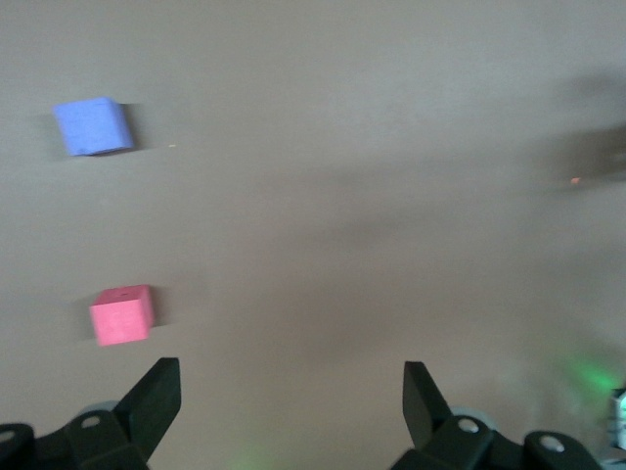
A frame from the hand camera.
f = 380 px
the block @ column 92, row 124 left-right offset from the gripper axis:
0.258 m left
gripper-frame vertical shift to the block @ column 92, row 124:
0.173 m up
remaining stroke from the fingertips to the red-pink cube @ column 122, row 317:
0.337 m
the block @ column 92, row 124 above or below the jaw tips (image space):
above
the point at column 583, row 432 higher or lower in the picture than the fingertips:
lower
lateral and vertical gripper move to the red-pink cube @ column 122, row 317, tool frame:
0.251 m left and 0.073 m down
